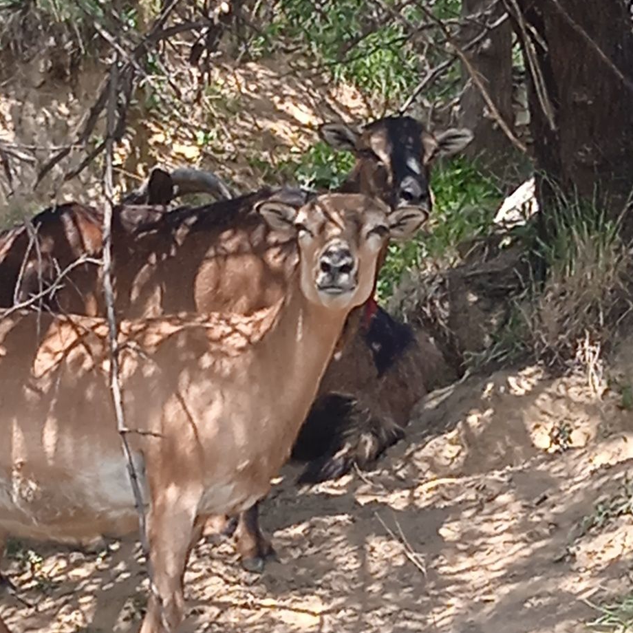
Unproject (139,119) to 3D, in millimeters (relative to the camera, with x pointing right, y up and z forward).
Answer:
(-1479, 1645, 14131)

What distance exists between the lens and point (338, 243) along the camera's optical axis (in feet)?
22.4

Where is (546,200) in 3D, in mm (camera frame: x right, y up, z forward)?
(1201, 605, 8940)

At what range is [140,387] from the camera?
677cm

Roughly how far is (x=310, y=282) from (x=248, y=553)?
1.69 m

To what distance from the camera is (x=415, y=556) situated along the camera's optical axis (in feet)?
25.2

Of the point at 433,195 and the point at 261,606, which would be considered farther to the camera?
the point at 433,195

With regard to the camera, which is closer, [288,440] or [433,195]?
[288,440]

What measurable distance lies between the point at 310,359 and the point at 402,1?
206 centimetres

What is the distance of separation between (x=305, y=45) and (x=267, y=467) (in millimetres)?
8003

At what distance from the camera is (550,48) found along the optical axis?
27.9ft

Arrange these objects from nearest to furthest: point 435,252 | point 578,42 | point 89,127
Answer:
point 89,127 → point 578,42 → point 435,252

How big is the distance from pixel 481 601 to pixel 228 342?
60.2 inches

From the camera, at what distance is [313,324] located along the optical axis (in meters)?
6.89

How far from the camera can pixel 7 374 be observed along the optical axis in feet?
22.5

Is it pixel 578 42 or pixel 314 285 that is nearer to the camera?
pixel 314 285

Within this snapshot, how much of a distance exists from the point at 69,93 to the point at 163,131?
881mm

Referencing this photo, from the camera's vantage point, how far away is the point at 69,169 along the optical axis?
44.6 ft

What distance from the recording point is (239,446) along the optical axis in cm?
671

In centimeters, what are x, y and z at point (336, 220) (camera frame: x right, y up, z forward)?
(8, 39, 696)

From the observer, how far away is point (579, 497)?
299 inches

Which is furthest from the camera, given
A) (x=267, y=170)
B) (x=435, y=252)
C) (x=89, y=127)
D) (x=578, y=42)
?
(x=267, y=170)

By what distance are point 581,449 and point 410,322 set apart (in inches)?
87.0
